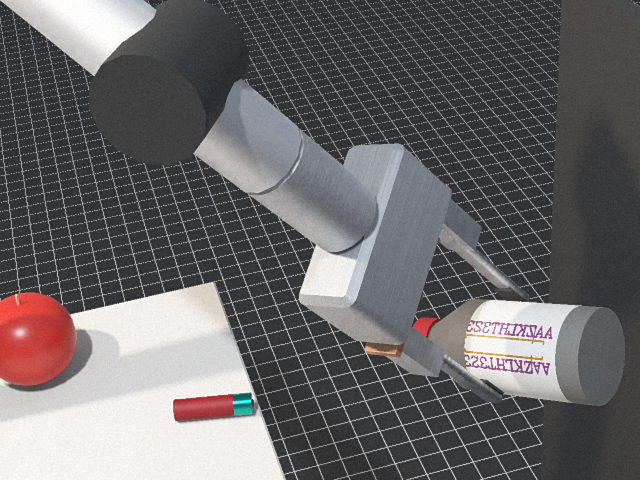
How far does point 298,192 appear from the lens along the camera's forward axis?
577mm

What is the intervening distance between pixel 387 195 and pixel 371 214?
0.018 meters

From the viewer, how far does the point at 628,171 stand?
103.3cm

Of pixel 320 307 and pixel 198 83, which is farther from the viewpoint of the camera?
pixel 320 307

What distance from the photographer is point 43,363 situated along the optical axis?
996mm

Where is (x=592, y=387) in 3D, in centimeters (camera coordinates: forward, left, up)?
(70.0, -16.2, -8.8)

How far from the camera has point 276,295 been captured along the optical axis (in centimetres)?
222.5

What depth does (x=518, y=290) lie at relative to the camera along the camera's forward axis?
0.748m

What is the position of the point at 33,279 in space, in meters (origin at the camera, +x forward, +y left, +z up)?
(2.327, 0.565, -0.078)

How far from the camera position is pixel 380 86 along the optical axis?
2883 millimetres

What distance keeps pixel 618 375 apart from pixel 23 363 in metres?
0.507

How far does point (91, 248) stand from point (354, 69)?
908 millimetres

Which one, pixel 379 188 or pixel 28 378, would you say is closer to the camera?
pixel 379 188

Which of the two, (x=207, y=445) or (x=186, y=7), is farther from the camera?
(x=207, y=445)

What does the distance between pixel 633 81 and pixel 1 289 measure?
1606 mm

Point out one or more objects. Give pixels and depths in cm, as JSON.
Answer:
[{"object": "bottle", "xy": [535, 348], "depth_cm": 70.5}]

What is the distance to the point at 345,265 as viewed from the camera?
0.615m

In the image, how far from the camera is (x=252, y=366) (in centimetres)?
206.2
